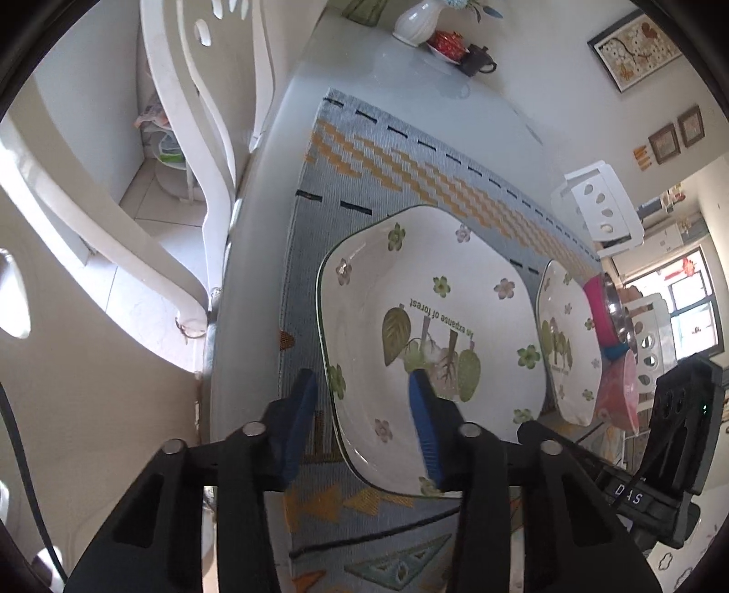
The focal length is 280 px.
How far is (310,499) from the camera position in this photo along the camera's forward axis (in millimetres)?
124

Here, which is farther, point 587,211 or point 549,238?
point 587,211

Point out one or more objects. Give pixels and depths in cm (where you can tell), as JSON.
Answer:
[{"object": "deep forest plate", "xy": [433, 329], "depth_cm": 18.6}, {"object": "white vase", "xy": [414, 20]}, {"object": "patterned table mat", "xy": [401, 168], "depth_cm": 23.9}]

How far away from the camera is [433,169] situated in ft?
0.866

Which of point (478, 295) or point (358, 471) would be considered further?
point (478, 295)

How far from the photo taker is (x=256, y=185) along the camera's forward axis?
169mm

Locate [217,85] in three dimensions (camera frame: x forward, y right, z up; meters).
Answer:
(0.259, -0.200, 0.302)

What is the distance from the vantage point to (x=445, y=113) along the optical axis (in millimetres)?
344

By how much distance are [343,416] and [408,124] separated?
309mm

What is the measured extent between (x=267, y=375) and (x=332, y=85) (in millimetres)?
302

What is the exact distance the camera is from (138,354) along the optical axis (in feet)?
0.622

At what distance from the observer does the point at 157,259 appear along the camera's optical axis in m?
0.209

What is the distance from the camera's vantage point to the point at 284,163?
0.600 ft

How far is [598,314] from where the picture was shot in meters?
0.293

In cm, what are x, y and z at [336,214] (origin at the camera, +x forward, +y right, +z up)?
(18.9, -1.8, 6.3)

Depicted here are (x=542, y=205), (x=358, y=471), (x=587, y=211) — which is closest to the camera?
(x=358, y=471)

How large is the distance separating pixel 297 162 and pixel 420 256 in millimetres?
116

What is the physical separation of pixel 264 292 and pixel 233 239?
4.1 cm
